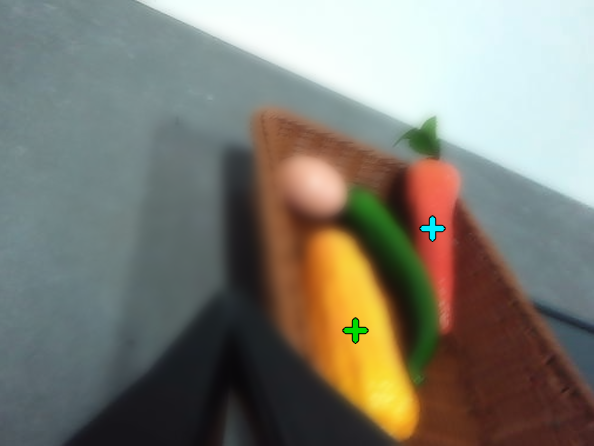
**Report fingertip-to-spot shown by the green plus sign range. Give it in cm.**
Roughly 16.0 cm.

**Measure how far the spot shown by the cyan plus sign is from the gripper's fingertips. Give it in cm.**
Roughly 31.9 cm.

